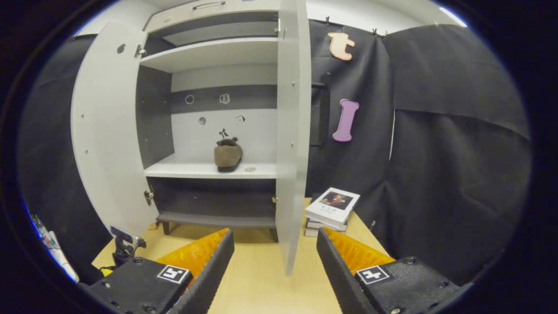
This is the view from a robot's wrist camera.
between the point at column 391, row 63 and the point at column 149, row 170 which is further from camera
=> the point at column 391, row 63
What is the depth separation between the point at column 208, row 92 and the point at column 361, row 157, the farther of the two? Roughly is fine. Spell it out.
=> thirty-seven centimetres
Work out how far the point at column 364, row 167 is from the camera's viewpoint. Roughly is fine. Spell it out.
=> one hundred five centimetres
Say which is more distant from the camera: the point at column 248, row 270 or the point at column 303, row 171.
=> the point at column 248, row 270
Straight-line distance, the point at column 248, row 270 to the point at column 303, row 171? Roughly is fine. Spell it out.
=> forty-seven centimetres
